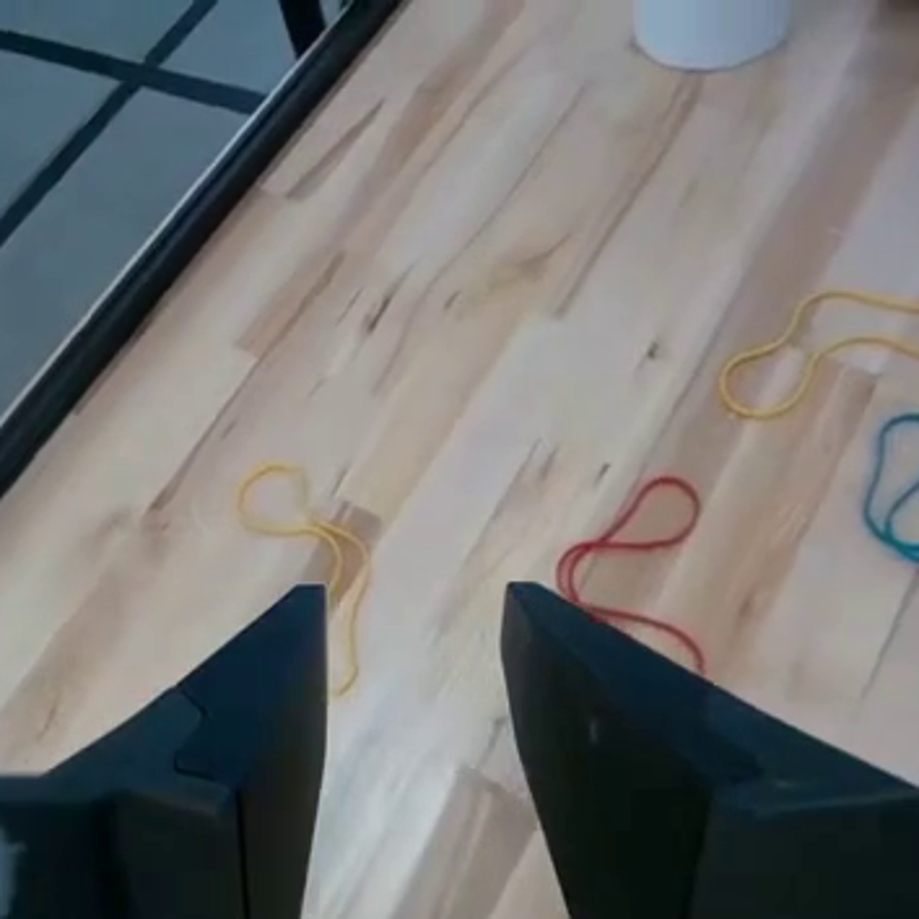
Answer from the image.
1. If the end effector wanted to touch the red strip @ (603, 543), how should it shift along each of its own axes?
11.2 centimetres right, 11.2 centimetres down, 27.1 centimetres forward
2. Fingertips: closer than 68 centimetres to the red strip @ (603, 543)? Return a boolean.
True
